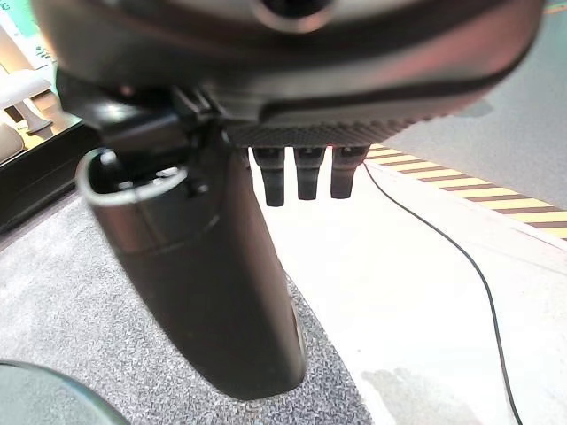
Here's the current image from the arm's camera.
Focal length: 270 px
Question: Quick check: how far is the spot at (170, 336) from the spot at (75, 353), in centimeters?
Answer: Straight line: 61.2 cm.

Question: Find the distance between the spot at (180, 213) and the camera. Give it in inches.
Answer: 2.2 in from the camera.

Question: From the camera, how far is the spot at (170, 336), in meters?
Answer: Approximately 0.071 m.

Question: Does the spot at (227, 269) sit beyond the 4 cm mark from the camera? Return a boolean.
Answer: true

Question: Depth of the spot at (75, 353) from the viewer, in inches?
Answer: About 20.0 in from the camera.

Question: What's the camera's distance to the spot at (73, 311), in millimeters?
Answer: 589 mm or so.

